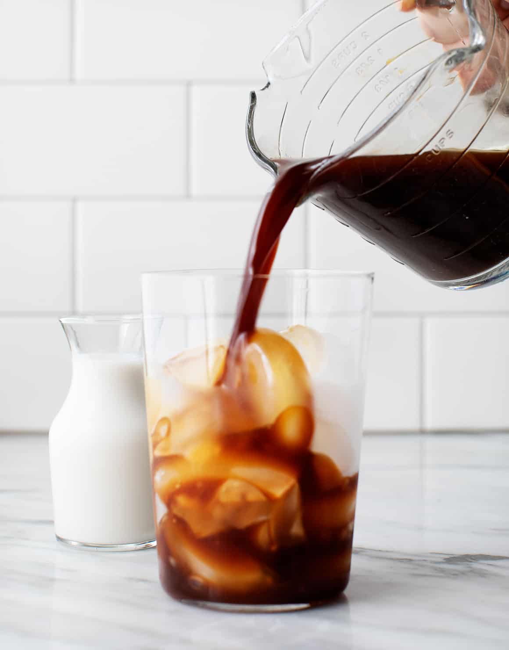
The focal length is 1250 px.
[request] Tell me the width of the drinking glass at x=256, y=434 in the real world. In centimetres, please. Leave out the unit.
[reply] 8
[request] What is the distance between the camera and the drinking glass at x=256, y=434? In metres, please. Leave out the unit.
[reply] 0.46
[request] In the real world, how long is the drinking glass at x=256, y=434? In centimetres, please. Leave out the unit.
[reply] 12
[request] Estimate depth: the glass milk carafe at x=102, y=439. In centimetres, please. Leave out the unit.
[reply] 55
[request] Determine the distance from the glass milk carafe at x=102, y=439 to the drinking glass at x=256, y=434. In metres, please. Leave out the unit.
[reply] 0.11
